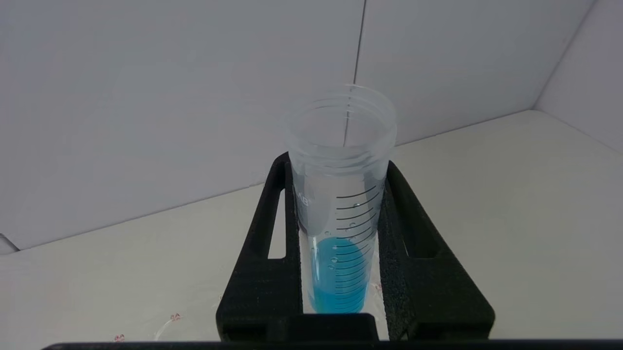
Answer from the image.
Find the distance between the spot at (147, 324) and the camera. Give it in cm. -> 29.4 cm
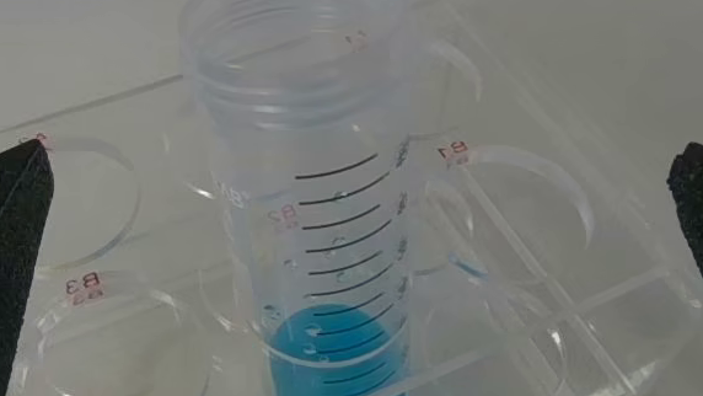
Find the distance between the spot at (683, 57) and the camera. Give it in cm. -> 29.3 cm
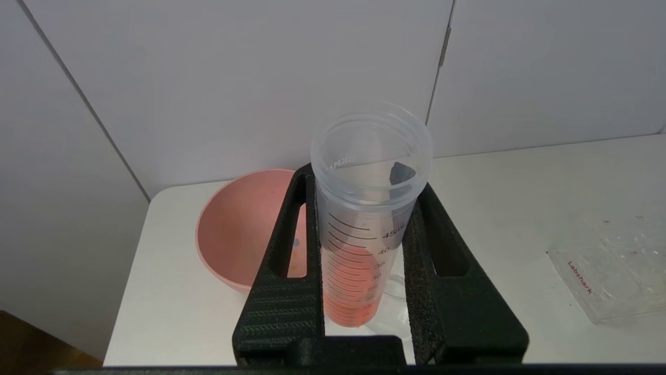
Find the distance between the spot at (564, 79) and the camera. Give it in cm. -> 43.5 cm
